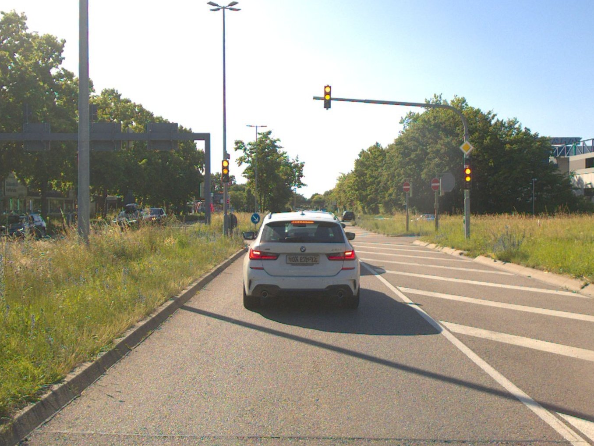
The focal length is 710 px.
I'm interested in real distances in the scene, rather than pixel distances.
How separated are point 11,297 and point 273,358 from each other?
298cm

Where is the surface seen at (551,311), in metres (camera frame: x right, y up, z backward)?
(4.01, -1.32, -11.10)

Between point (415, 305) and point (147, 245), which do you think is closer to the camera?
point (415, 305)

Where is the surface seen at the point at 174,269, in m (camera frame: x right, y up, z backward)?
(-2.28, -0.82, -13.26)

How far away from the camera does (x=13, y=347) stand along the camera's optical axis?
20.9 feet

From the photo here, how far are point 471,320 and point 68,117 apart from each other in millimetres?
60406

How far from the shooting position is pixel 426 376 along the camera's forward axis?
267 inches

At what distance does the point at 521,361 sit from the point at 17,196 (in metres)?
80.2

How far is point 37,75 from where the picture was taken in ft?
204

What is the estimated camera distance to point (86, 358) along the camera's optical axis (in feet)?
22.5

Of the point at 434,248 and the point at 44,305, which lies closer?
the point at 44,305

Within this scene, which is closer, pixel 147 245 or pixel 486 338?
pixel 486 338

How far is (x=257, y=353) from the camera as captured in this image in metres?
7.74

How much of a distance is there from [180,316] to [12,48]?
4951 cm

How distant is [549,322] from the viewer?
985cm

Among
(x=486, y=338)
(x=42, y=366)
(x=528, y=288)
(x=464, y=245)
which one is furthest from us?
(x=464, y=245)

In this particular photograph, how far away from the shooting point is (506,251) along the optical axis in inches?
812

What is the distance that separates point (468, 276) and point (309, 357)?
10.1 meters

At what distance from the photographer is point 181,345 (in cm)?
811

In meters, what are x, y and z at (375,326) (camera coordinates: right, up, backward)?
(1.11, -1.39, -9.98)

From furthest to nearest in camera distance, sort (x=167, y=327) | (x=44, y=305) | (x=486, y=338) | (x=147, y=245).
(x=147, y=245) → (x=167, y=327) → (x=486, y=338) → (x=44, y=305)

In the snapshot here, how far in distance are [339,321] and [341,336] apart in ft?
4.22

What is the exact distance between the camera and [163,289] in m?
11.2
